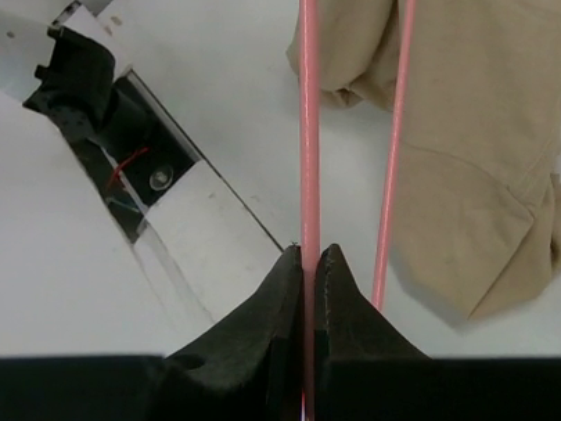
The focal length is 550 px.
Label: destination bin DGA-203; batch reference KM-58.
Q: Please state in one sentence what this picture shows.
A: The picture shows a close view from a gripper-mounted camera, with dark gripper fingers at the bottom, a pink cord or rod-like strip running vertically, and tan fabric on a white surface.
Q: Work out which of the shirt near (486, 81) and point (349, 148) is closer to the camera.
A: The shirt near (486, 81).
Q: i need the depth for point (130, 50)
In inches, please.
A: 29.2 inches.
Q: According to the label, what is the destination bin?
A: DGA-203
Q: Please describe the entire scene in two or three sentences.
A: A crumpled tan piece of fabric lies on a white surface at the upper right, while white and black mechanical equipment with a few thin wires is visible at the left. Two long, thin pink strips extend down from the top of the image, one of them passing in front of the dark gripper fingers. The fingers meet near the lower centre of the view.
Q: camera to point (262, 305) longer than camera to point (22, 79)? Return a boolean.
A: False
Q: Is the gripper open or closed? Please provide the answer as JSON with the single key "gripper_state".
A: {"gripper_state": "closed"}
